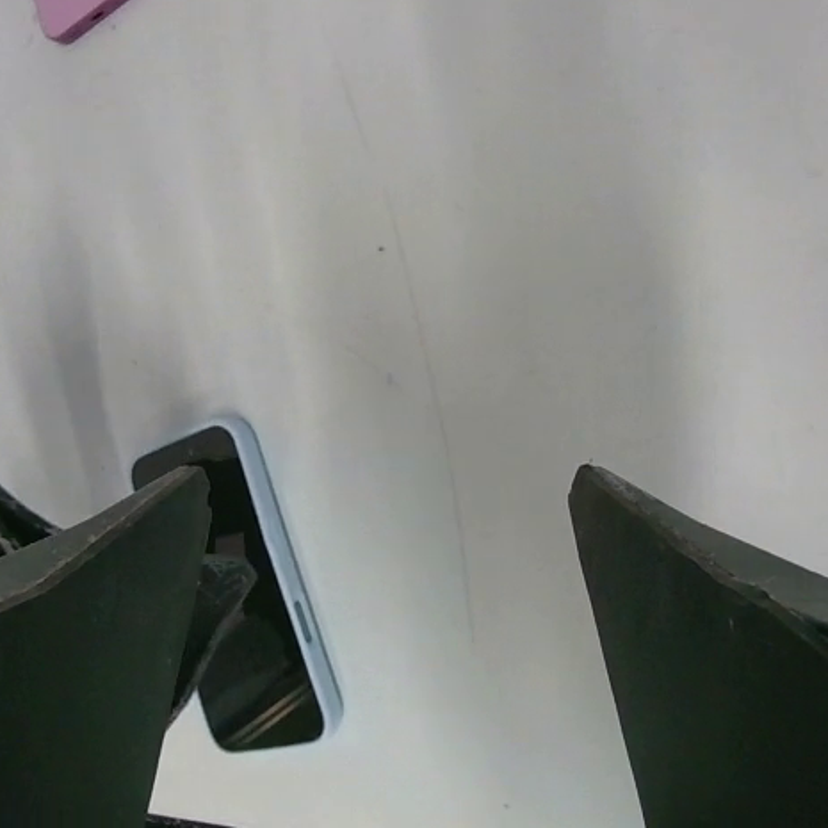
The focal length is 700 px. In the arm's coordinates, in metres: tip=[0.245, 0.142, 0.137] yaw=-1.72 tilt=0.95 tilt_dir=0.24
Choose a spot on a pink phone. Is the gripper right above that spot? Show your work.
Pink phone: pixel (72, 0)
Spot straight below the gripper: (544, 427)
Error right in the image ≈ -0.238 m
Error up in the image ≈ 0.210 m
Image right, in the arm's axes = (cos(yaw), sin(yaw)) = (cos(-1.72), sin(-1.72)) = (-0.149, -0.989)
Image up, in the arm's axes = (-sin(yaw), cos(yaw)) = (0.989, -0.149)
Move = error right * image right + error up * image up = -0.238 * (-0.149, -0.989) + 0.210 * (0.989, -0.149) = (0.243, 0.204) m
Target = tip + move = (0.245, 0.142) + (0.243, 0.204) = (0.488, 0.346) m
Distance to move = sqrt(0.243^2 + 0.204^2) = 0.317 m
Lined up (within 0.02 m)? 0.317 >= 0.02, so no
